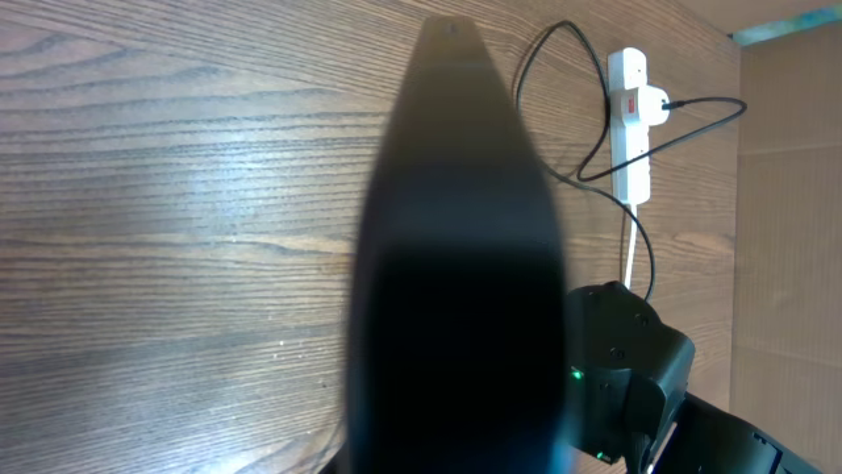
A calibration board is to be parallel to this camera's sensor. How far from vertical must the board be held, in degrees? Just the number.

55

